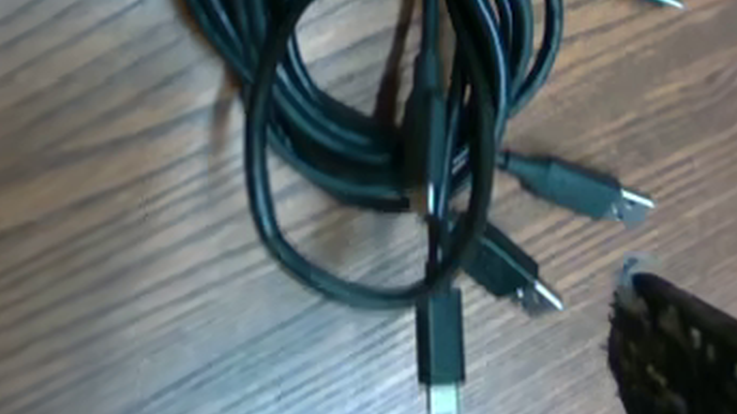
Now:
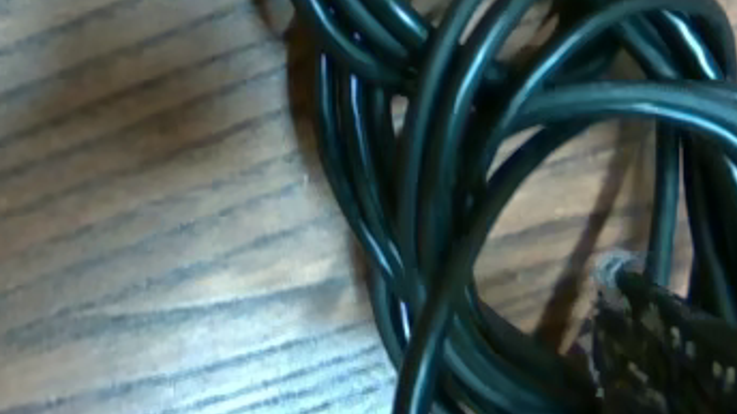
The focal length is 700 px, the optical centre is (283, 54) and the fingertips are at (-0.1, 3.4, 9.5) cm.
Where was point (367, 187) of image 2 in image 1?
[221, 18]
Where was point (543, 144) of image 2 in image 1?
out of view
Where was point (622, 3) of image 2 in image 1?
out of view
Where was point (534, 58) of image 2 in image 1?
out of view
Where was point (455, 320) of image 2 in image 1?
[280, 74]
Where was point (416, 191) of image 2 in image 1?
[243, 3]
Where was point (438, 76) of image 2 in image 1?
out of view
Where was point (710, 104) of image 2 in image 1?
out of view
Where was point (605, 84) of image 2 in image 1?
out of view
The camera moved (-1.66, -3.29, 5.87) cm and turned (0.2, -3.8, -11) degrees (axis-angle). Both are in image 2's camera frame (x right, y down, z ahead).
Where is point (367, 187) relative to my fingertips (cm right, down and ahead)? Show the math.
Same point in image 1: (221, 18)
Lens distortion: small
With the camera's turn undone = (221, 18) rotated by (-0.2, 3.8, 11) degrees = (275, 14)
Parallax in y = 14 - 187 = -173 px
Pixels from centre = 14 - 54 = -40 px
Depth = (focal length · move down - pixels from centre · move ahead) / parallax = (700 · (-3.29) - (-40) · 5.87) / (-173) = (-2303 - (-234.8)) / (-173) = -2068.2 / (-173) = 12.0 cm
Right of the camera = (x - centre x) · depth / focal length = (367 - 283) · 12.0 / 700 = 1.4 cm
Down from the camera = (y - centre y) · depth / focal length = (187 - 54) · 12.0 / 700 = 2.3 cm
Offset = (right, down, depth) - fingertips = (1.4, 2.3, 12.0) - (-0.1, 3.4, 9.5) = (1.5, -1.1, 2.5) cm
Is that point where the fingertips would close? no
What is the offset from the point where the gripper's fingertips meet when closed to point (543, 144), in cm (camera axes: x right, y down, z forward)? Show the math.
Same point in image 1: out of view, so can't triangulate
Depth ≈ 11.7 cm
Right of the camera = (x - centre x) · depth / focal length = (543 - 283) · 11.7 / 700 = 4.3 cm
Down from the camera = (y - centre y) · depth / focal length = (144 - 54) · 11.7 / 700 = 1.5 cm
Offset = (right, down, depth) - fingertips = (4.3, 1.5, 11.7) - (-0.1, 3.4, 9.5) = (4.4, -1.9, 2.2) cm
Is that point where the fingertips would close? no
